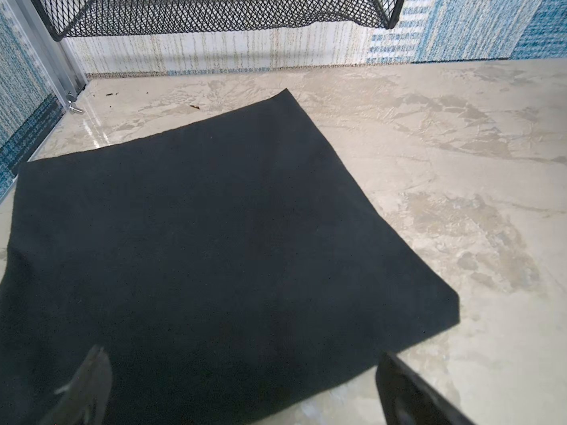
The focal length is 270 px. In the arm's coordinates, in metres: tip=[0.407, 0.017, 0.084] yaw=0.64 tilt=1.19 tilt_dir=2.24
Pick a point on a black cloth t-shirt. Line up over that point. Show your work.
Black cloth t-shirt: at (206, 248)
Spot straight below the gripper: (246, 393)
Offset right in the image: about -0.025 m
Offset up in the image: about 0.076 m
Image right, in the arm's axes = (cos(yaw), sin(yaw)) = (cos(0.64), sin(0.64)) = (0.802, 0.597)
Image up, in the arm's axes = (-sin(yaw), cos(yaw)) = (-0.597, 0.802)
Move = offset right * image right + offset up * image up = -0.025 * (0.802, 0.597) + 0.076 * (-0.597, 0.802) = (-0.065, 0.046) m
Target = tip + move = (0.407, 0.017) + (-0.065, 0.046) = (0.342, 0.063) m
Length of the move = sqrt((-0.065)^2 + 0.046^2) = 0.080 m
Lined up to begin with (within 0.02 m)? 0.080 >= 0.02, so no
